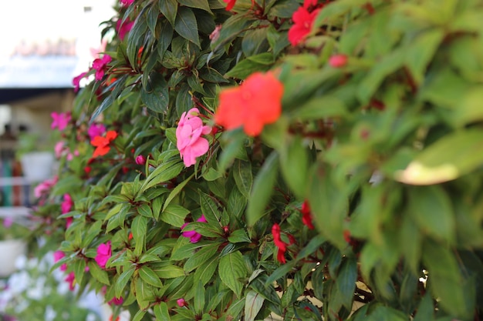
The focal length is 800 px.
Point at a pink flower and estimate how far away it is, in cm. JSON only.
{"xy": [191, 137], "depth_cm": 84.0}
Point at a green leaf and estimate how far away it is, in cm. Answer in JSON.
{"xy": [327, 204], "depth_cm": 62.3}
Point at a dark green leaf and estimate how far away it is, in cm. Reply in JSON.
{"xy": [187, 25], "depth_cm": 91.0}
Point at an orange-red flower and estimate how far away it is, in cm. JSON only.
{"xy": [251, 104], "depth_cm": 61.1}
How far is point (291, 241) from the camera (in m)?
0.80
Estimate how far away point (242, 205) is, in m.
0.89
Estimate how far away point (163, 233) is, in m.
0.96
